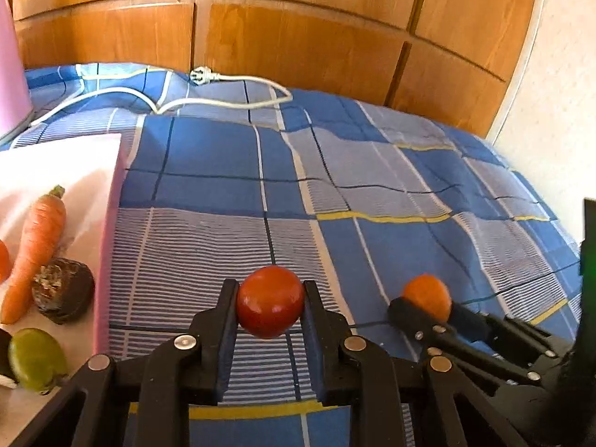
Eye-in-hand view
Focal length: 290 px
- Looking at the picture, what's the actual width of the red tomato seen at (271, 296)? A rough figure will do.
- ~3 cm
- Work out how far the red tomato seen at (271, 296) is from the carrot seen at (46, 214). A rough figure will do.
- ~16 cm
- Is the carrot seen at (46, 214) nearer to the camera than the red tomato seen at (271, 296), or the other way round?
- the red tomato
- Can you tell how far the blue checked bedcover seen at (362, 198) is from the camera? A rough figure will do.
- ~27 cm
